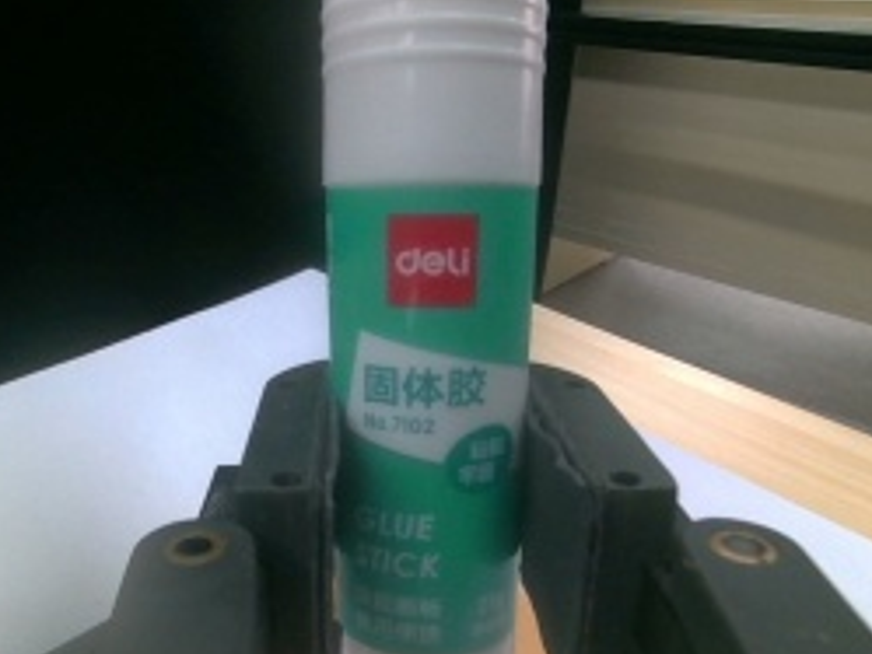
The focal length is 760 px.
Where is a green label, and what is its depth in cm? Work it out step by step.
Location: (428, 243)
Opposite edges: (344, 421), (520, 421)
Size in the image = 520 − 344 = 176 px
Physical size ≈ 2.1 cm
Depth = focal length × physical size / size in the image = 760 × 2.1 / 176 = 9.1 cm
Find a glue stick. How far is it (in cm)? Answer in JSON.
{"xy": [436, 22], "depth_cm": 8.0}
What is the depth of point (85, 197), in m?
0.776
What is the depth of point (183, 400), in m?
0.399
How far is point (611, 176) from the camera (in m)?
1.527
